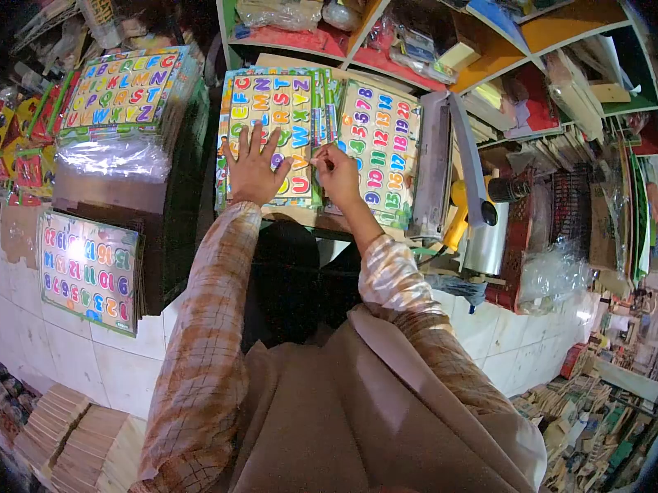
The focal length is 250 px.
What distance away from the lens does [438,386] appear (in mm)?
174

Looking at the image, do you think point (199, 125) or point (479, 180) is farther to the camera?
point (199, 125)

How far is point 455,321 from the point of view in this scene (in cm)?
107.5

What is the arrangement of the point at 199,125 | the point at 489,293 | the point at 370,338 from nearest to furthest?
the point at 370,338
the point at 199,125
the point at 489,293

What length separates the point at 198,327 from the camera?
0.218 m

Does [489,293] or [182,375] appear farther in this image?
[489,293]

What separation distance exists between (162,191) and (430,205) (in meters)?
0.580

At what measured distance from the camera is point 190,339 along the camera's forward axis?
205mm

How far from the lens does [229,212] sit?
370mm

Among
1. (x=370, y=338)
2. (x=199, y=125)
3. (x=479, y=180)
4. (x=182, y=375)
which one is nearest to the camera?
(x=182, y=375)

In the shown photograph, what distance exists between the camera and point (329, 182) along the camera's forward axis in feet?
1.385

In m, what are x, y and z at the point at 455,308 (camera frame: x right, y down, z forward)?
(0.601, 0.291, 1.066)

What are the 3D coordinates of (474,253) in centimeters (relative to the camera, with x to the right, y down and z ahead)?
(50.5, 2.4, 77.6)

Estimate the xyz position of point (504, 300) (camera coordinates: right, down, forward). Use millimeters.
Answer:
(711, 219, 830)

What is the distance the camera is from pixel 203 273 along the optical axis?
0.270 m

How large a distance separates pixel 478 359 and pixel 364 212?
1278 mm

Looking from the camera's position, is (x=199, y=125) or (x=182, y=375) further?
(x=199, y=125)

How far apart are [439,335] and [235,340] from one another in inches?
9.71

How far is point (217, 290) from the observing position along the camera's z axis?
261 millimetres

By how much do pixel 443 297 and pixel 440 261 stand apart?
0.242m

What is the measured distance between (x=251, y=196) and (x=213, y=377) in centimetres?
29.7

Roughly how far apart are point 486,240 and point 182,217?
3.030 ft

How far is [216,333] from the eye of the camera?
227 millimetres
